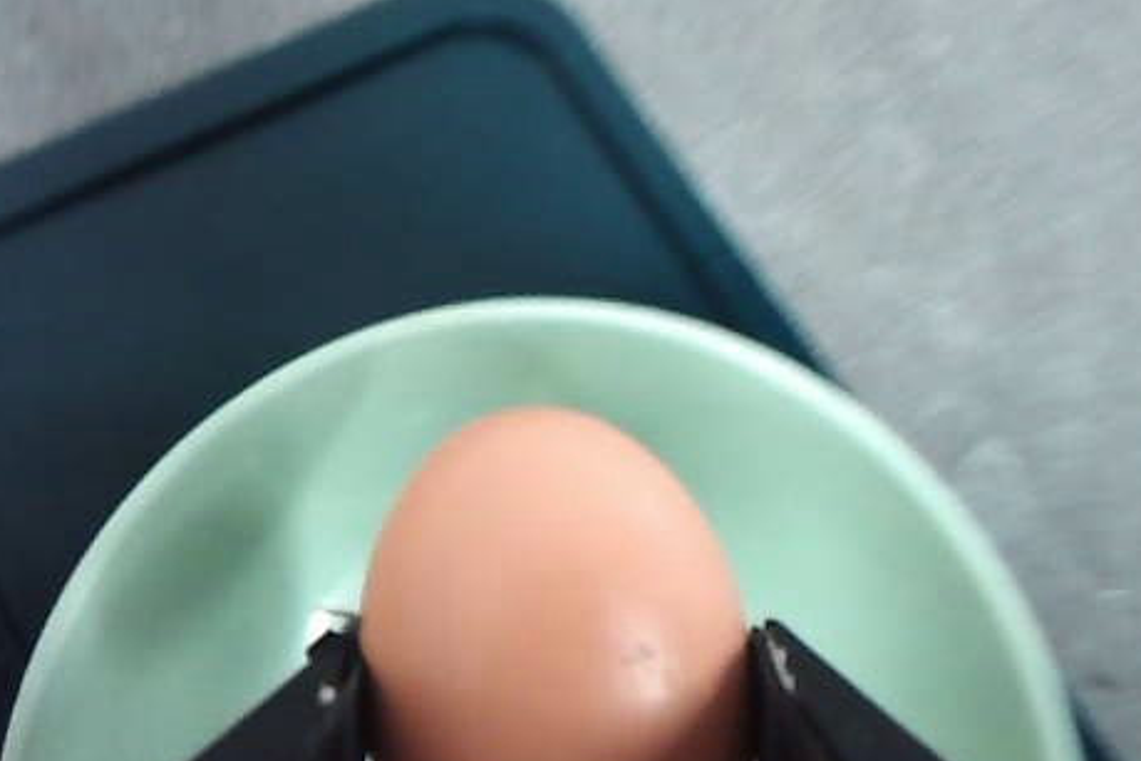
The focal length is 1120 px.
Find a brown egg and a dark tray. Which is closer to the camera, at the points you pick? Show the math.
Brown egg: at (556, 677), depth ≈ 10.2 cm
Dark tray: at (167, 268), depth ≈ 22.2 cm
Depths: 10.2 < 22.2
Answer: brown egg
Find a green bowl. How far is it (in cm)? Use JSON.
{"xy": [246, 563], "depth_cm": 17.0}
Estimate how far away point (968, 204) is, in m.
0.25
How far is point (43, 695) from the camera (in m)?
0.14
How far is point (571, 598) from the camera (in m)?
0.10
